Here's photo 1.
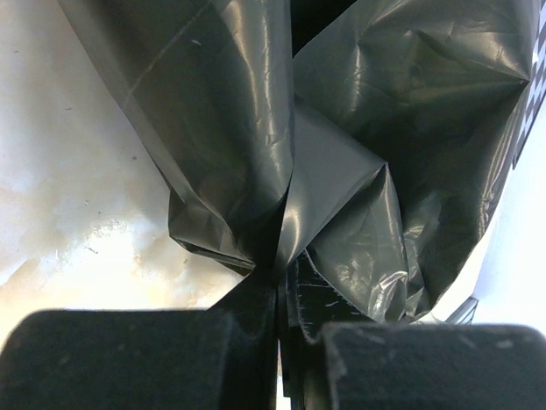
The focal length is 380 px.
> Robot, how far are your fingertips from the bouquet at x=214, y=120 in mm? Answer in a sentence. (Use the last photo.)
The Euclidean distance from the gripper fingertips to the bouquet at x=214, y=120 is 68 mm.
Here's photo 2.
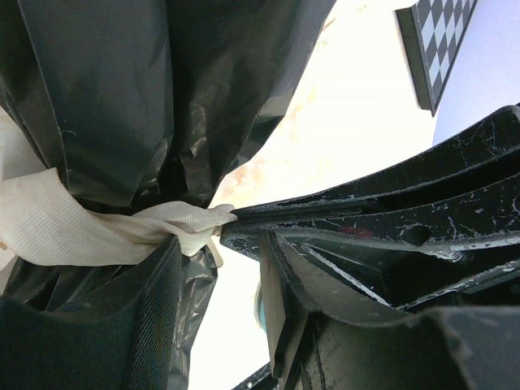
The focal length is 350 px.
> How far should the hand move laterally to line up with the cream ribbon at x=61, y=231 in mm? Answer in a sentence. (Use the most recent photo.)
In the left-right direction, the cream ribbon at x=61, y=231 is displaced from the claw by 59 mm to the left.
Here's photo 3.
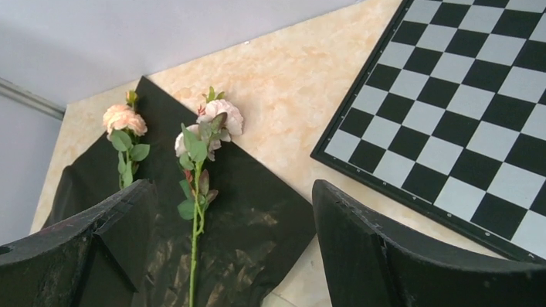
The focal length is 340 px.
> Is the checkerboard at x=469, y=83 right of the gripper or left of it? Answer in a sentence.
From the hand's current position, the checkerboard at x=469, y=83 is to the right.
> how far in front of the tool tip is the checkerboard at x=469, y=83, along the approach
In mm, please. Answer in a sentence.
Projected onto the approach axis, the distance from the fingertips to the checkerboard at x=469, y=83 comes to 217 mm.
